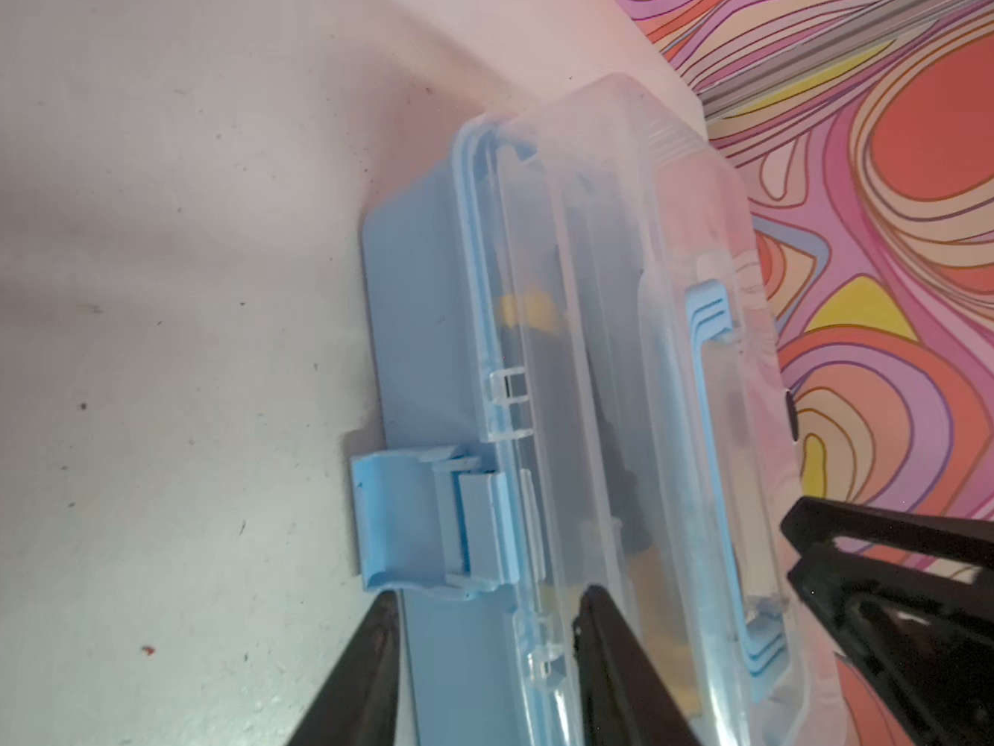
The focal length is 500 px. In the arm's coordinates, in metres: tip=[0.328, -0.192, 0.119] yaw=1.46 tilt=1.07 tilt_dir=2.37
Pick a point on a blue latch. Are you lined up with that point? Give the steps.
Blue latch: pixel (434, 507)
Spot straight below the gripper: (231, 575)
Gap right in the picture ~ 0.049 m
Gap up in the picture ~ 0.020 m
Picture right, in the arm's axes = (cos(yaw), sin(yaw)) = (cos(1.46), sin(1.46)) = (0.111, 0.994)
Picture up, in the arm's axes = (-sin(yaw), cos(yaw)) = (-0.994, 0.111)
Move = gap right * picture right + gap up * picture up = 0.049 * (0.111, 0.994) + 0.020 * (-0.994, 0.111) = (-0.014, 0.051) m
New position = tip + move = (0.328, -0.192) + (-0.014, 0.051) = (0.314, -0.141) m
Length of the move = sqrt((-0.014)**2 + 0.051**2) = 0.053 m
Lined up (within 0.02 m)? 0.053 >= 0.02, so no
